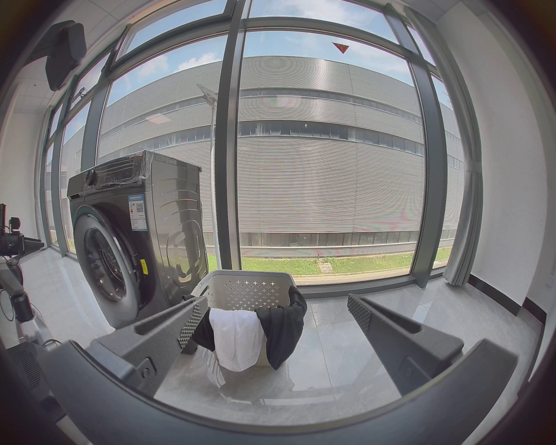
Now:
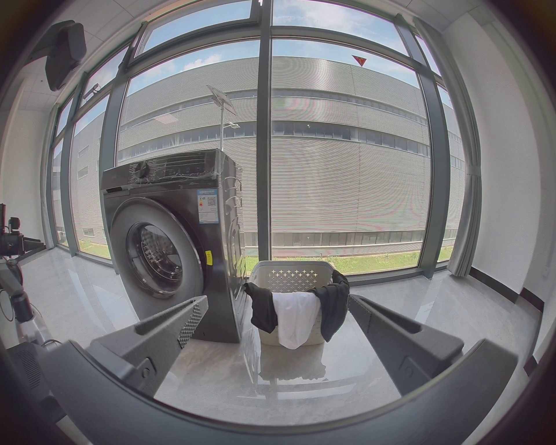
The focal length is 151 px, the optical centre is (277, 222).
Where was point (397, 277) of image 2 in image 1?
[385, 287]
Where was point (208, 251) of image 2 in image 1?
[142, 260]
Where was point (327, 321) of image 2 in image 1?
[272, 347]
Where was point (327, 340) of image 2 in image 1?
[276, 366]
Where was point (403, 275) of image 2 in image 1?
[393, 284]
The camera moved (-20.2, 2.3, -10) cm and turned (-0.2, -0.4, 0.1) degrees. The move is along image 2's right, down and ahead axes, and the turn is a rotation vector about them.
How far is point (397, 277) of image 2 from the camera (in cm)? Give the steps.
Same point in image 1: (385, 287)
Lens distortion: too large to triangulate
Depth by eye ≈ 108.1 cm
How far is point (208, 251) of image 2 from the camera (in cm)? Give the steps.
Same point in image 1: (142, 260)
Lens distortion: too large to triangulate
Depth by eye ≈ 49.7 cm
